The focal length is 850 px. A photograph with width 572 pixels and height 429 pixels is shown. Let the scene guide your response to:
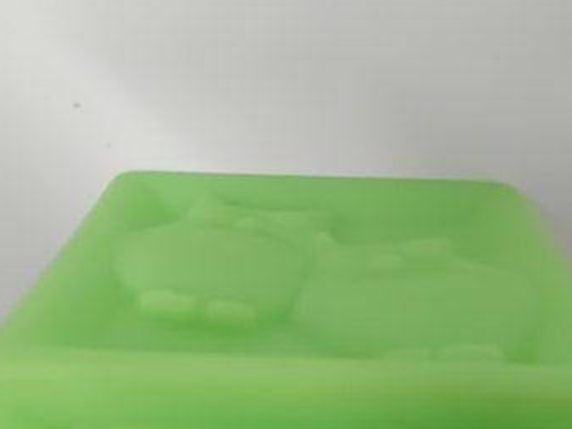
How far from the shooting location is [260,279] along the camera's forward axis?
0.086 meters

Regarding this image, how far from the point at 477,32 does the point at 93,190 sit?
2.13 inches

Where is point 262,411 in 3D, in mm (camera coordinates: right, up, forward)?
(-2, -16, 70)

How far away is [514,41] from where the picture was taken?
0.105m

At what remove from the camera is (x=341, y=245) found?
0.093m

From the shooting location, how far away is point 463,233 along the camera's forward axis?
0.323ft

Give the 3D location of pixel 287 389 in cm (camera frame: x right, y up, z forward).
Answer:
(0.0, -1.4, 6.9)

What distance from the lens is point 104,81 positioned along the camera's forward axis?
10.9 cm

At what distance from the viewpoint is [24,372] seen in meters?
0.069

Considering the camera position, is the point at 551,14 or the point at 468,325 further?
the point at 551,14

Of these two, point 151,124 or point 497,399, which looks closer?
point 497,399

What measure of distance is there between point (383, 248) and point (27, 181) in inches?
1.97

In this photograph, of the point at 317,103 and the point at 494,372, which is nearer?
the point at 494,372

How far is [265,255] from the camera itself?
0.089 metres

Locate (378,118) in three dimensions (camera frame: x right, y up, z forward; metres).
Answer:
(0.012, 0.013, 0.109)

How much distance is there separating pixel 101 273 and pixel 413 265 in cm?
3.2

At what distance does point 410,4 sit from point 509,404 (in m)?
0.055

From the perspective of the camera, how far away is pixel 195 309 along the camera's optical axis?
8.2 centimetres

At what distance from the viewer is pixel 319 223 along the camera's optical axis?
98 millimetres

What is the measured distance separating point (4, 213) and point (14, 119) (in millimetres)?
13
